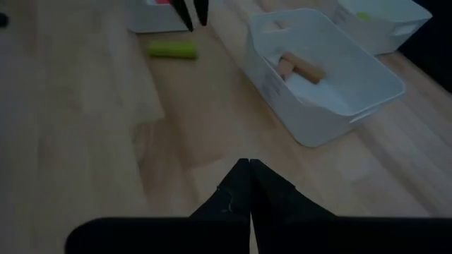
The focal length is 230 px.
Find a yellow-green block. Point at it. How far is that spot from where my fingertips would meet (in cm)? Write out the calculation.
Where the fingertips would meet: pixel (250, 167), depth ≈ 10.9 cm
Yellow-green block: pixel (162, 49), depth ≈ 35.5 cm
Ahead = object depth − fingertip depth = 35.5 − 10.9 = 24.6 cm
Right of the fingertips ≈ -11.2 cm
Down from the fingertips ≈ -14.2 cm
Distance = √(ahead² + right² + down²) = √(24.6² + (-11.2)² + (-14.2)²) = 30.5 cm
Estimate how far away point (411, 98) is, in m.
0.407
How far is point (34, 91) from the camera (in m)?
0.289
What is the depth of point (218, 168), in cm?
26.9
